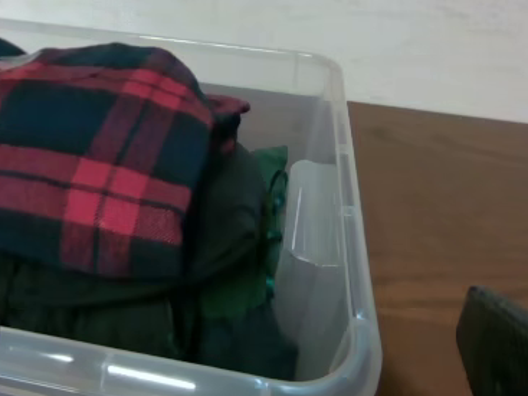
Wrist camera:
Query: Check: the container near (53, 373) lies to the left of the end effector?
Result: yep
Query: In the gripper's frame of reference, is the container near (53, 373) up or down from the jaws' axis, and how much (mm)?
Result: 32 down
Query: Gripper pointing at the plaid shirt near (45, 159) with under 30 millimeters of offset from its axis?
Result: nope
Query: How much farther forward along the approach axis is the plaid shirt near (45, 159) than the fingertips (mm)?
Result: 93
